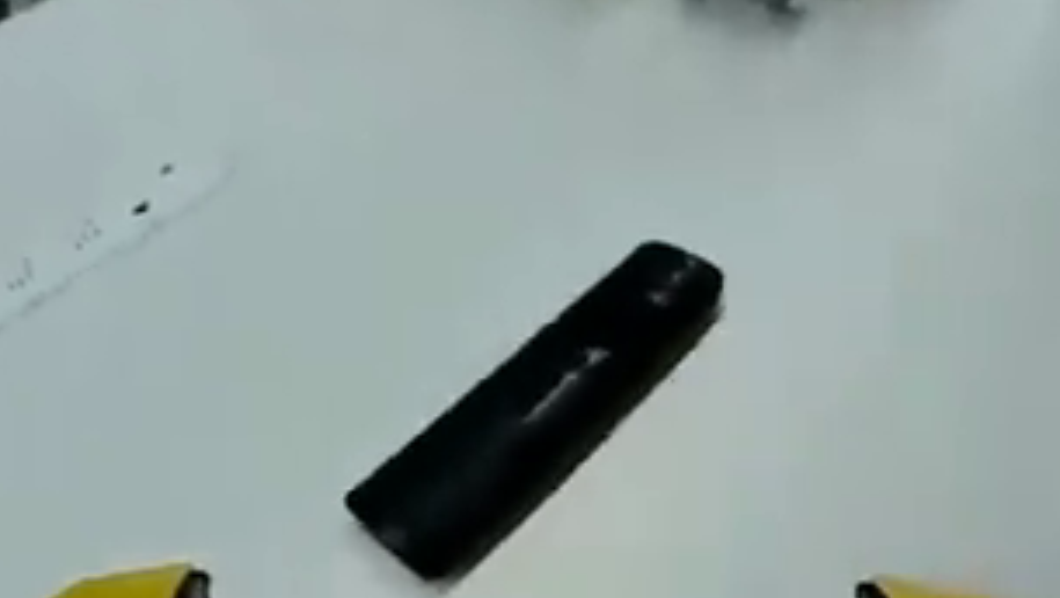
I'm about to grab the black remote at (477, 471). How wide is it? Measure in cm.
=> approx. 4.0 cm
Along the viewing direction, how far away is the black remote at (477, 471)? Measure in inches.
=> approx. 8.1 in
